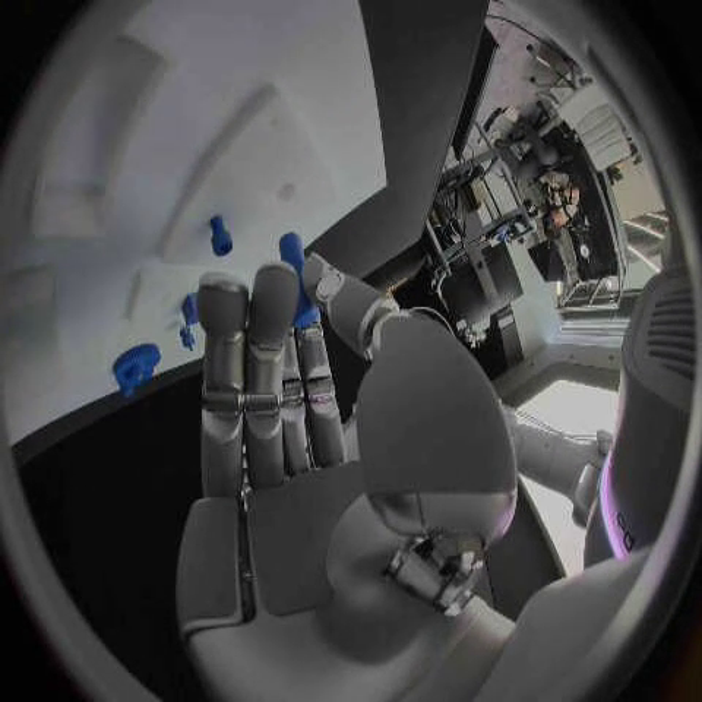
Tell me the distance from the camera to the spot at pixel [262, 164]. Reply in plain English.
The depth of the spot at pixel [262, 164] is 9.0 cm.
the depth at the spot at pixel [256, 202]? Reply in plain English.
From the viewpoint of this photo, the spot at pixel [256, 202] is 11.5 cm away.
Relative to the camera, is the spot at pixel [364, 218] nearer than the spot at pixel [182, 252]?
nope
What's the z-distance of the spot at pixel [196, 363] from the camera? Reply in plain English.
The camera is separated from the spot at pixel [196, 363] by 31.7 cm.
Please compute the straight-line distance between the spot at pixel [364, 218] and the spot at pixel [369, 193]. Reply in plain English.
The spot at pixel [364, 218] and the spot at pixel [369, 193] are 5.5 cm apart.
